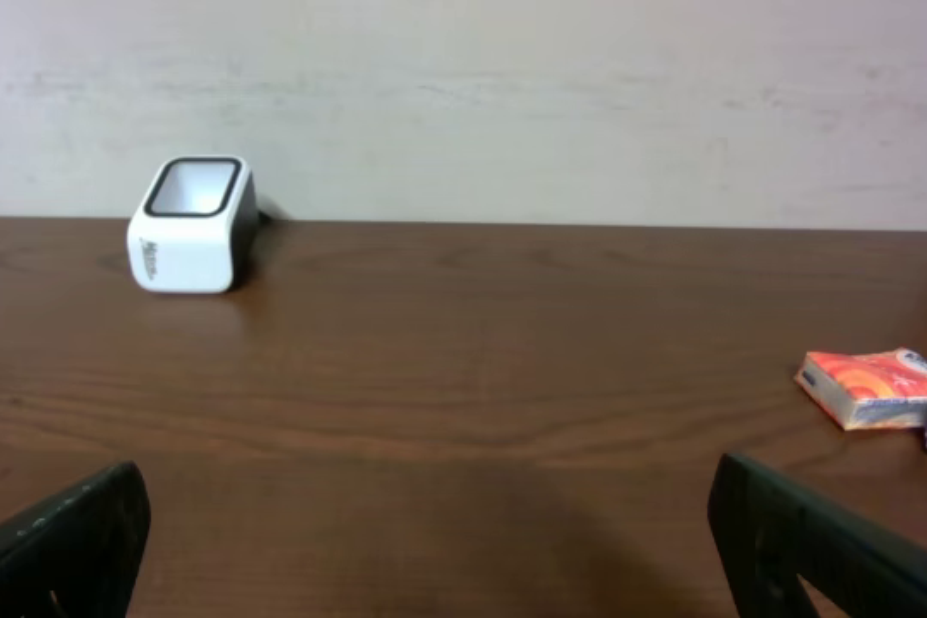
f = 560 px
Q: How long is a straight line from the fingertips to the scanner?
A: About 41 centimeters
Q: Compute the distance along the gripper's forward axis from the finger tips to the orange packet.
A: About 21 centimeters
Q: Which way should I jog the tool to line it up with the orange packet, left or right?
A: Right
